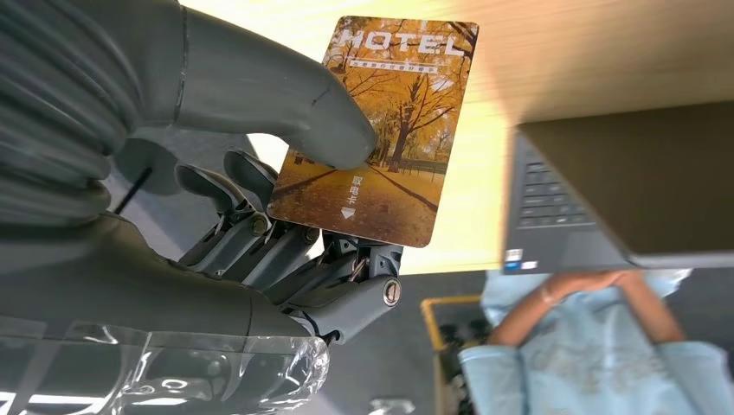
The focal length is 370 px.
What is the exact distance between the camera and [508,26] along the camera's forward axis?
1.057ft

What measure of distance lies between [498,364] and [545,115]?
1.738 feet

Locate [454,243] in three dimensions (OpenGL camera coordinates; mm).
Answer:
(122, -43, -514)

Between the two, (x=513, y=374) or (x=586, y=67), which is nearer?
(x=586, y=67)

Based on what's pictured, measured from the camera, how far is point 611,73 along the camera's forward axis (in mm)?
336

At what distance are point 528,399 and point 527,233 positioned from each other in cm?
38.1

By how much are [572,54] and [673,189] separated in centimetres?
18.7

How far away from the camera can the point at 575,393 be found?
0.638 m

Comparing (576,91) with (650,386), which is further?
(650,386)

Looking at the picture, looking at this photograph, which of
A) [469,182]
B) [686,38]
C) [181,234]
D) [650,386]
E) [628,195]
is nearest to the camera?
[628,195]

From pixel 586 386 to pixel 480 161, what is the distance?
0.492 metres

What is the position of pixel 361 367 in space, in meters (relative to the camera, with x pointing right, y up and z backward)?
(-0.031, -1.001, -2.397)

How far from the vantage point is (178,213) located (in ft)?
5.168

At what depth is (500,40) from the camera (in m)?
0.331

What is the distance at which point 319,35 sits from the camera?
1.109ft

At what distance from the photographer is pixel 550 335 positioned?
0.722m

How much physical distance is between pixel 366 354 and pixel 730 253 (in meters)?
2.293

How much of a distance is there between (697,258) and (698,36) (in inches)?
10.35

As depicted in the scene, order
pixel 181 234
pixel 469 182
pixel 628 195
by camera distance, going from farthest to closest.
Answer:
pixel 181 234 → pixel 469 182 → pixel 628 195

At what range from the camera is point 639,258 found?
160 mm

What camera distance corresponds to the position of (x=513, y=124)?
38.4 cm

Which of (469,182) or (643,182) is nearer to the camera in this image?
(643,182)

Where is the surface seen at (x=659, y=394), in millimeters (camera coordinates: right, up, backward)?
(480, -300, -605)
